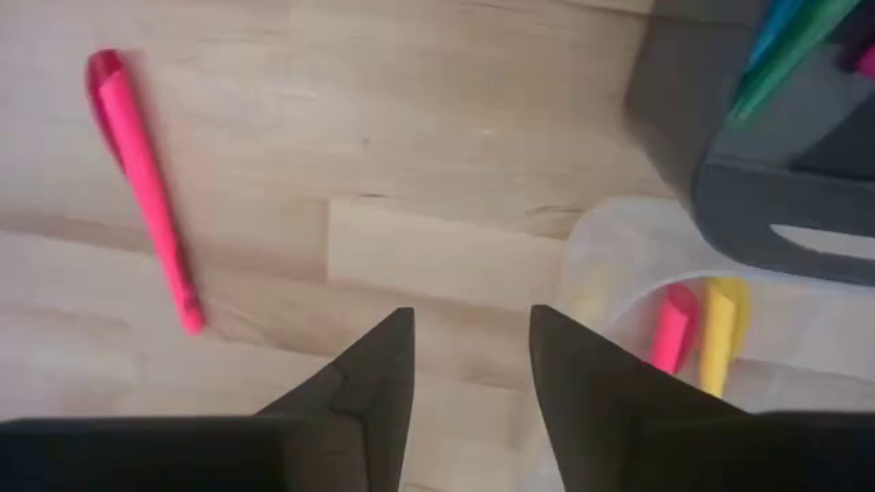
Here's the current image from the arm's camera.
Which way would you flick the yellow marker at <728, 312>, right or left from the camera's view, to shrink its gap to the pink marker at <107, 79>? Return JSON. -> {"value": "left"}
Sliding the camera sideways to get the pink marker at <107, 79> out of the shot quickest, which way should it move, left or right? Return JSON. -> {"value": "right"}
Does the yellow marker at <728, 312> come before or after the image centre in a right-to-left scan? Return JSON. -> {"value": "before"}
